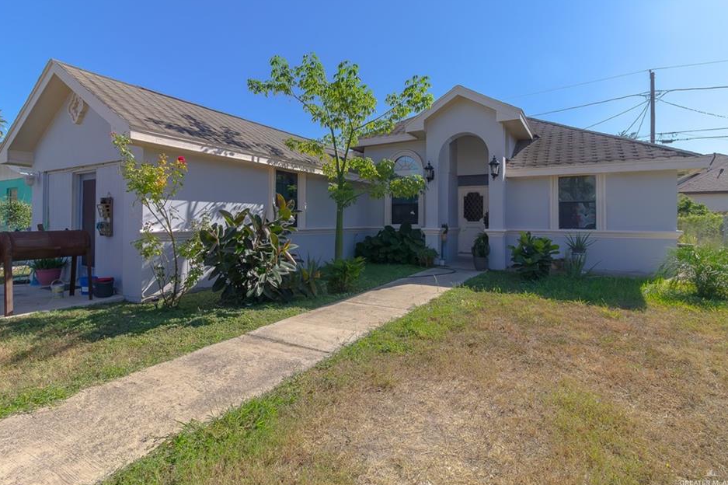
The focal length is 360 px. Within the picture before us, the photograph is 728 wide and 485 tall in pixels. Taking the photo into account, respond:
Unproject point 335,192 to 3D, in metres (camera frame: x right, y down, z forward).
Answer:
(-0.65, -1.12, 7.95)

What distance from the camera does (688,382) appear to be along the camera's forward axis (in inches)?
138

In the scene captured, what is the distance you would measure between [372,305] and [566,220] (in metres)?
6.66

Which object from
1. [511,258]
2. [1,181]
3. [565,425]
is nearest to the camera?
[565,425]

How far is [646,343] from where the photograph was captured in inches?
176

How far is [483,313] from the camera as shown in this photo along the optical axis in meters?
5.68

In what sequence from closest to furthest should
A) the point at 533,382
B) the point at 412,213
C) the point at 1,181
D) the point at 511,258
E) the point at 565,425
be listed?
the point at 565,425 < the point at 533,382 < the point at 511,258 < the point at 412,213 < the point at 1,181

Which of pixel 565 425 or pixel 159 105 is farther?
pixel 159 105

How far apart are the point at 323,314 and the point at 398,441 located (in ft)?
10.6

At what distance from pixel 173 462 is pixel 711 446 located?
141 inches

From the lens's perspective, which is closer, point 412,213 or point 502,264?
point 502,264

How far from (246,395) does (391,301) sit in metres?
3.71

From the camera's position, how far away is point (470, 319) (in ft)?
17.7

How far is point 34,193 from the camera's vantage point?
831cm

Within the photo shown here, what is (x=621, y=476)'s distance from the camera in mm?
2244

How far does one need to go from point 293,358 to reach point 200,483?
1.84 metres

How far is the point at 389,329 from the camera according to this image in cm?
486

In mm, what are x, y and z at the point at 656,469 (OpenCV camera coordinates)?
(1800, 1397, 2305)

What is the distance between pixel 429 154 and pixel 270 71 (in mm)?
5221

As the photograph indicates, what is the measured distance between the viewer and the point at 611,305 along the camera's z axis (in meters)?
6.22

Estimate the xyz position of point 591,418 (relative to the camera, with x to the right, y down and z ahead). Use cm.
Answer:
(174, 134, 284)

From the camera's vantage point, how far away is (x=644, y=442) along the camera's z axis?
2568mm

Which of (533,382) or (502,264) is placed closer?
(533,382)
